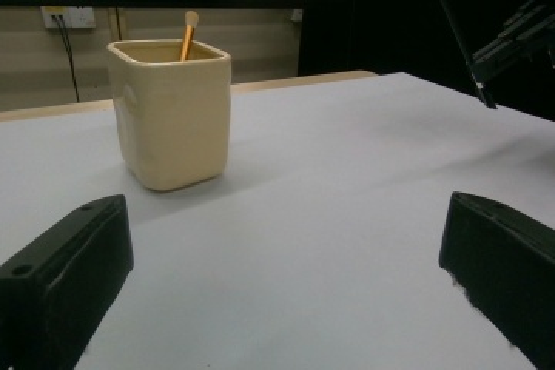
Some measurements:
Query: The cup @ [171, 111] — how wide is it in reality?
[a] 193 millimetres
[b] 95 millimetres
[c] 393 millimetres
Result: [b] 95 millimetres
Query: Report the longest visible dimension of the cup @ [171, 111].
[a] 137 millimetres
[b] 283 millimetres
[c] 66 millimetres
[d] 32 millimetres
Result: [a] 137 millimetres
Query: Tell me how far into the scene the cup @ [171, 111] sits, measured from the camera.
[a] 506 millimetres
[b] 250 millimetres
[c] 1026 millimetres
[d] 2081 millimetres
Result: [b] 250 millimetres
